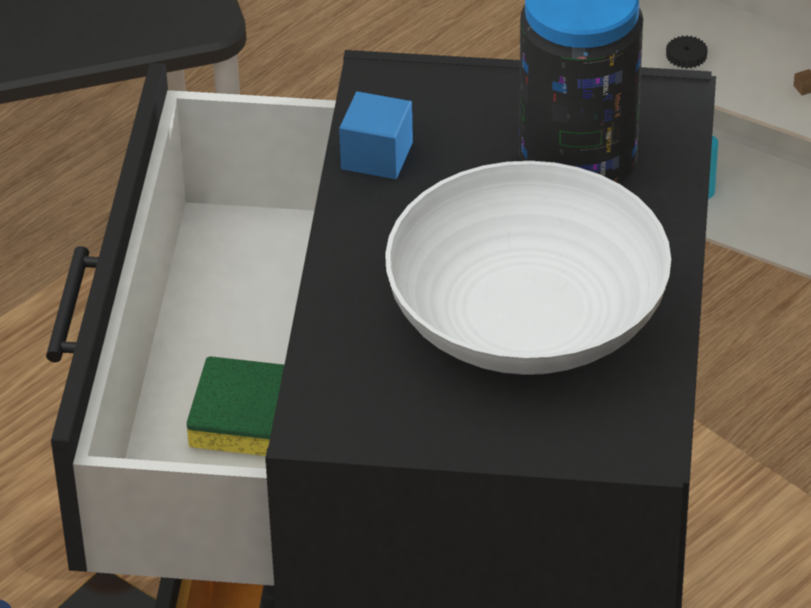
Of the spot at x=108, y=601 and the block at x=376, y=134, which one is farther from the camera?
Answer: The spot at x=108, y=601.
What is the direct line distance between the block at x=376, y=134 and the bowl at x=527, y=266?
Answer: Approximately 0.5 ft.
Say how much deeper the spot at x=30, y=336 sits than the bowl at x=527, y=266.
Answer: Approximately 2.5 ft.
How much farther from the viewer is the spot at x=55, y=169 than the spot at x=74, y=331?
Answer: Approximately 4.1 ft.
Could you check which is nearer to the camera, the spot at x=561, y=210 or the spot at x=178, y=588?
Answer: The spot at x=561, y=210.
